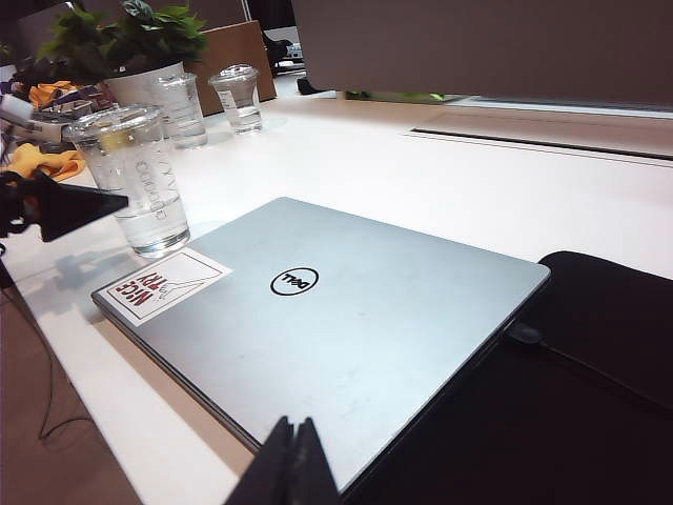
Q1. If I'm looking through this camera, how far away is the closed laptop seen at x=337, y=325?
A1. 33.0 cm

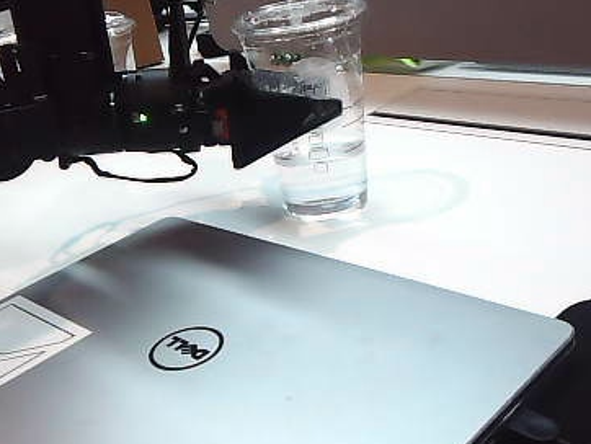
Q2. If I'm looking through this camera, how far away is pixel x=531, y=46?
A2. 76.1 cm

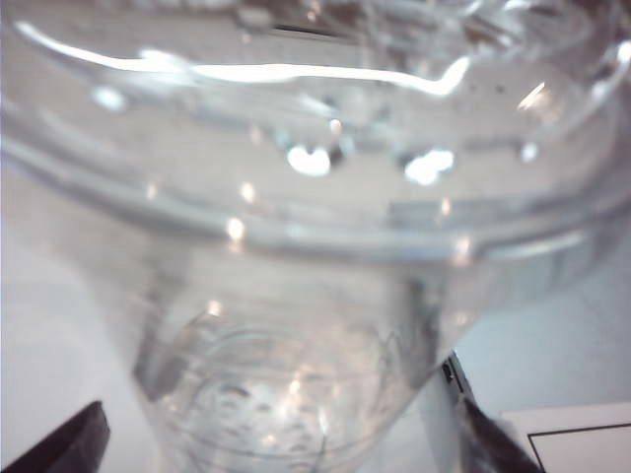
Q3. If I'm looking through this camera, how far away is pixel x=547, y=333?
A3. 19.2 cm

